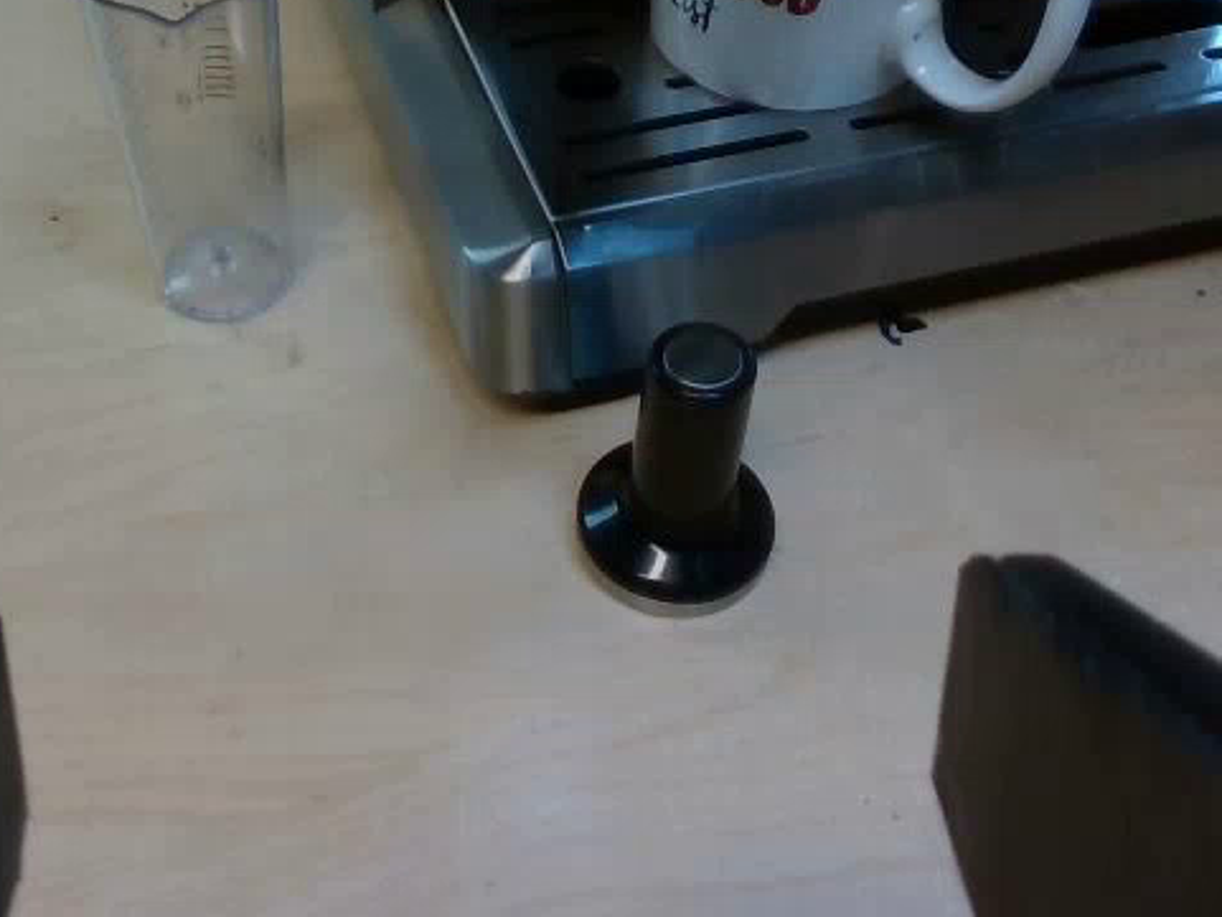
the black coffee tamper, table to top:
7 centimetres
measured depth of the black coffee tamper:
37 centimetres
